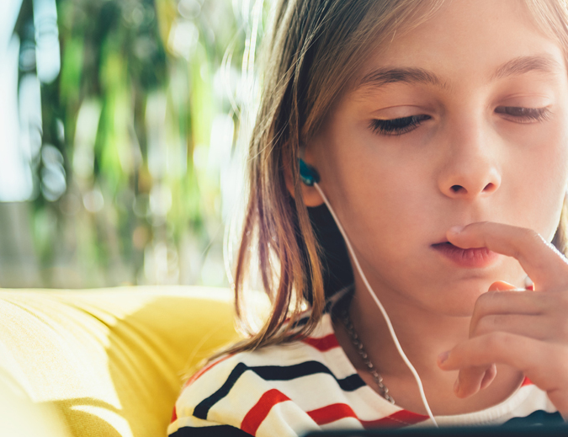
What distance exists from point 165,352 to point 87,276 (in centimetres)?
108

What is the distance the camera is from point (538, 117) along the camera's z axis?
621 mm

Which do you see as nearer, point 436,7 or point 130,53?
point 436,7

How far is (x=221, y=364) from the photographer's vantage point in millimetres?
700

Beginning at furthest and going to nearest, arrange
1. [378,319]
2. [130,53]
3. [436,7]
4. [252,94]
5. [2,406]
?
[130,53] > [252,94] > [378,319] > [436,7] > [2,406]

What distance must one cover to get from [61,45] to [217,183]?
1.62 ft

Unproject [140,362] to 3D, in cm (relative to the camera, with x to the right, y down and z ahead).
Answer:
(-17, 17, 78)

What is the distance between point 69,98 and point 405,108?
1.24 meters

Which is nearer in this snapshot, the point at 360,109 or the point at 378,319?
the point at 360,109

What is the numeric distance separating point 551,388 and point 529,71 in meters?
0.30

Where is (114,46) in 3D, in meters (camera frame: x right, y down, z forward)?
(-0.41, -0.42, 1.69)

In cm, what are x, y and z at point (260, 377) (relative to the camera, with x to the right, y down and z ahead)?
(-2, 16, 67)

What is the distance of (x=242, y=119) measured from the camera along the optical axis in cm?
99

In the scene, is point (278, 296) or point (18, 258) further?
point (18, 258)

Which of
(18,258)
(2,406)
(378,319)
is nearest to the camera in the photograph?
(2,406)

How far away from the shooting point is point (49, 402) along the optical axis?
22.2 inches

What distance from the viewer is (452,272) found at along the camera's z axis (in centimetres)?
61

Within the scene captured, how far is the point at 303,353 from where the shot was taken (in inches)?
28.6

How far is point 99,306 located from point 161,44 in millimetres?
1061

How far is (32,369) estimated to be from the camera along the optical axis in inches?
22.6

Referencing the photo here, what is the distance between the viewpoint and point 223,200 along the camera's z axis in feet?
5.57

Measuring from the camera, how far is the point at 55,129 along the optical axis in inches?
65.6

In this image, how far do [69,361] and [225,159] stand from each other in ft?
3.65
